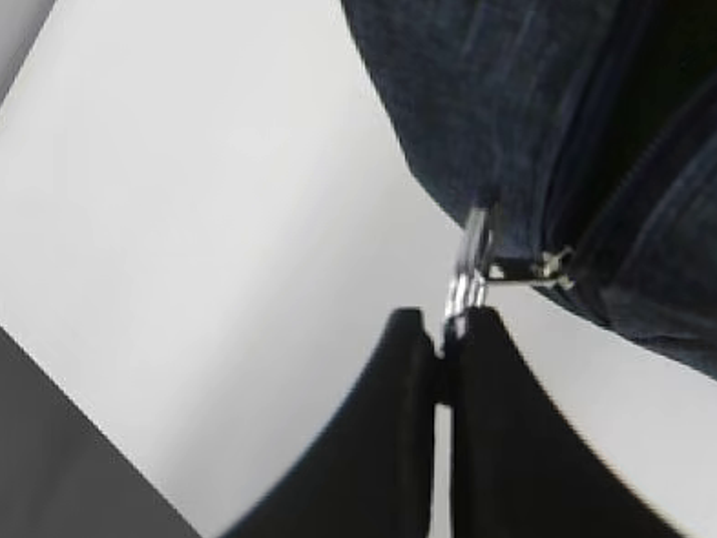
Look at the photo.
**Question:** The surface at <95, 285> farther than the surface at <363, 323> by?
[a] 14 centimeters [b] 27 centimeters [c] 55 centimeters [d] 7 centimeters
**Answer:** a

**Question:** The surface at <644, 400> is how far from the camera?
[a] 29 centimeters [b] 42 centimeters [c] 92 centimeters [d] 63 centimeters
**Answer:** a

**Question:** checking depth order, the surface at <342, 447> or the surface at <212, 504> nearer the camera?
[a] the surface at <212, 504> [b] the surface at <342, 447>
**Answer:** b

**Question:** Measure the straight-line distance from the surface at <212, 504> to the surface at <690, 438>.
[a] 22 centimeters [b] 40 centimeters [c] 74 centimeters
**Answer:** a

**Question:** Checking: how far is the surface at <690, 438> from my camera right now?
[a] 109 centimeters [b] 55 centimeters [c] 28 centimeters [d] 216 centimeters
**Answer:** c

